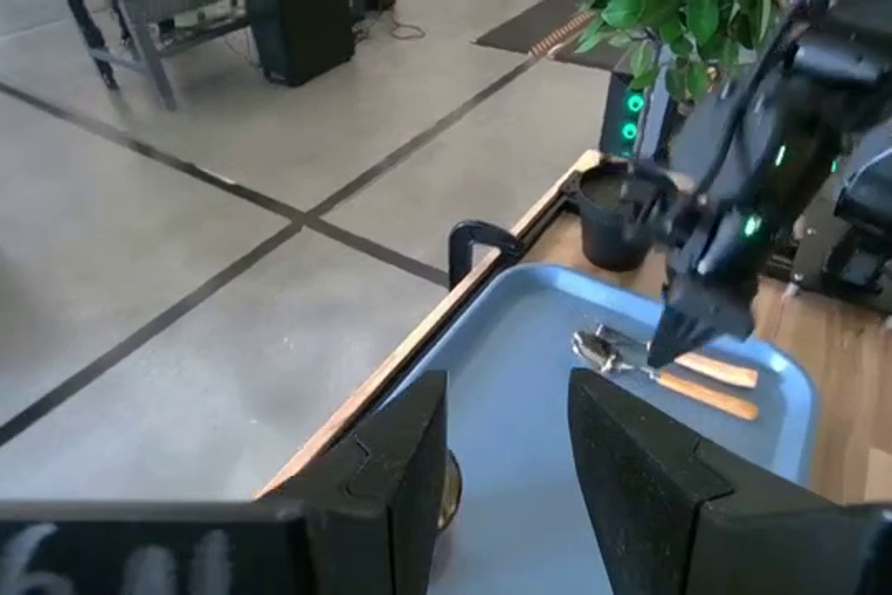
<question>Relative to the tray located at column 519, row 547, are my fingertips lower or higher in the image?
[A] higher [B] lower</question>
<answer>[A] higher</answer>
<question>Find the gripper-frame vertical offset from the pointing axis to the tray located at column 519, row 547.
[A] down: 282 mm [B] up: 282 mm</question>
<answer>[A] down: 282 mm</answer>
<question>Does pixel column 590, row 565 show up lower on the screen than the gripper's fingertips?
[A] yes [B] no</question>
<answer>[A] yes</answer>
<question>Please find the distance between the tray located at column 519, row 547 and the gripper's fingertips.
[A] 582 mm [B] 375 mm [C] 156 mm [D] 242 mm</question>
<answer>[B] 375 mm</answer>
